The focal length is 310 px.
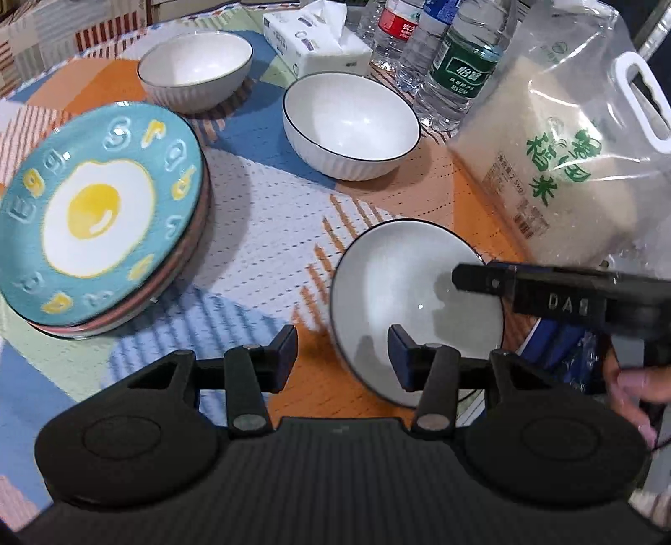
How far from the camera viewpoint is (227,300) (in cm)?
20.7

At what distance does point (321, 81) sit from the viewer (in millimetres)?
254

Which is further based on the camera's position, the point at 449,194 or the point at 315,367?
the point at 449,194

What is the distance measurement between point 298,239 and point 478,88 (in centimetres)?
24.7

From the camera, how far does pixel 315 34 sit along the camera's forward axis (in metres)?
0.290

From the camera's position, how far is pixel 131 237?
0.185 metres

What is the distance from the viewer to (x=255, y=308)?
0.210 m

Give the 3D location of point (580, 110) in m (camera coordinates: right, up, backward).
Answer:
(0.202, 0.125, -0.181)

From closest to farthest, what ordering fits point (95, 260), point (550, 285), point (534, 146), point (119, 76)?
point (550, 285), point (95, 260), point (534, 146), point (119, 76)

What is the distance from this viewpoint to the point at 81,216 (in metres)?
0.179

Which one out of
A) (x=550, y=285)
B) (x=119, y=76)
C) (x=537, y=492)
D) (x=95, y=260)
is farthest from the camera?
(x=119, y=76)

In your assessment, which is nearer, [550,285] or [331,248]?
[550,285]

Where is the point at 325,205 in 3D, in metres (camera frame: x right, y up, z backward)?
(-0.011, 0.045, -0.257)

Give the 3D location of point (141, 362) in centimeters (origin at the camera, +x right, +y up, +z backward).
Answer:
(-13.4, -7.0, -17.4)

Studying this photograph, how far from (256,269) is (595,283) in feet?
0.685

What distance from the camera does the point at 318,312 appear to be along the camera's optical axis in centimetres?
21.9

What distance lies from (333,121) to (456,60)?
0.143 metres

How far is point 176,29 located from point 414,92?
380 mm

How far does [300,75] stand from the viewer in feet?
1.015

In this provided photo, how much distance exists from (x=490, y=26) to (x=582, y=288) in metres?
0.264

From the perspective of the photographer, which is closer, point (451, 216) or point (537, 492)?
point (537, 492)

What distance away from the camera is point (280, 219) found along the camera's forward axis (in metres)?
0.243
